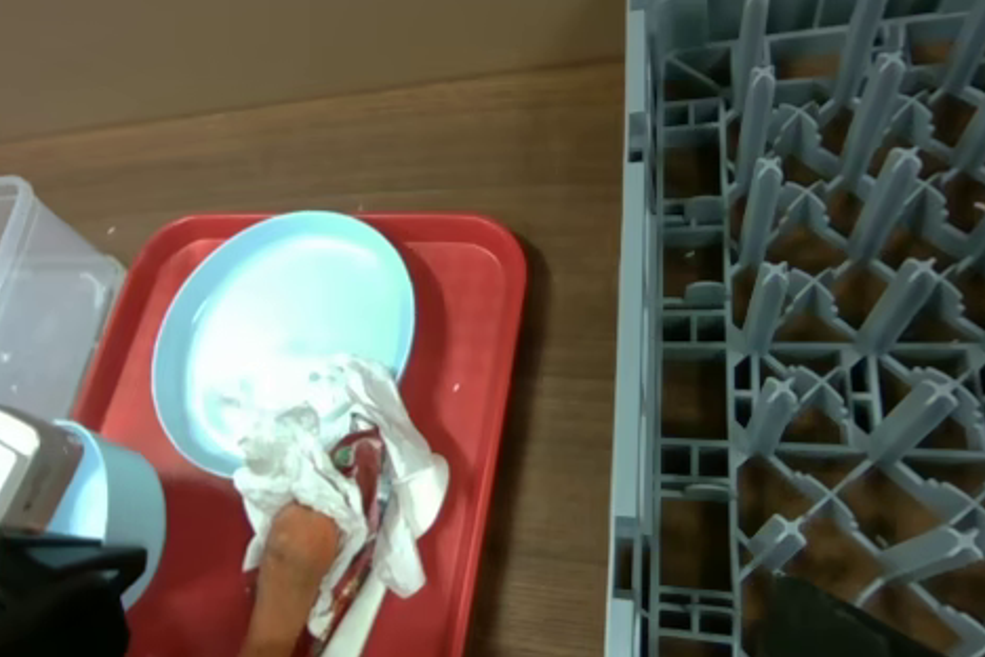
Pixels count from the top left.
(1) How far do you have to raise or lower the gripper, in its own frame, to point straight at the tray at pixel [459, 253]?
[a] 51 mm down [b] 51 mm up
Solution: a
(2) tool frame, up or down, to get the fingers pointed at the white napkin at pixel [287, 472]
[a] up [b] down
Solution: b
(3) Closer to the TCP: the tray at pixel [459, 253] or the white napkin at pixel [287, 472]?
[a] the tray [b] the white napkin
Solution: b
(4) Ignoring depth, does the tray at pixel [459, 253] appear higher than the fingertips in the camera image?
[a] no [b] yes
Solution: b
